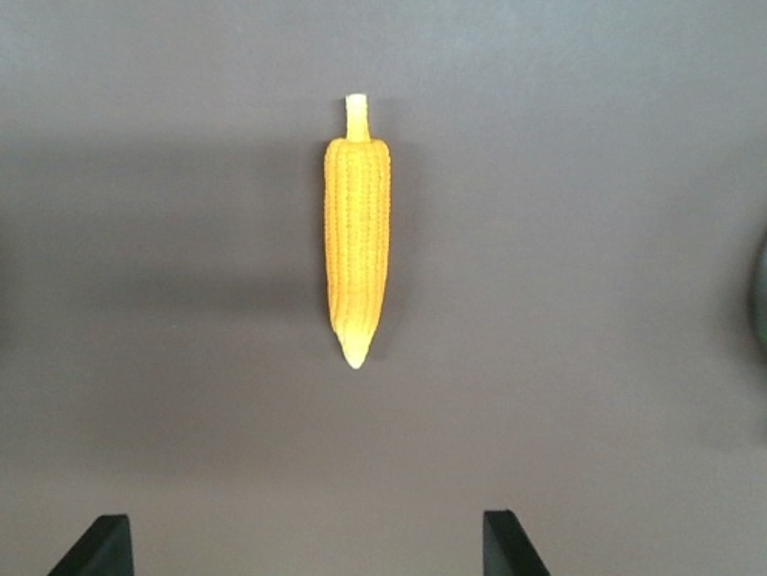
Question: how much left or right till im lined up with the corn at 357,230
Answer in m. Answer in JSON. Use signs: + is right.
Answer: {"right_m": 0.019}

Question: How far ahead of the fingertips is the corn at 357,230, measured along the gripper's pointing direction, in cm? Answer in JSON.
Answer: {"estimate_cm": 28.0}

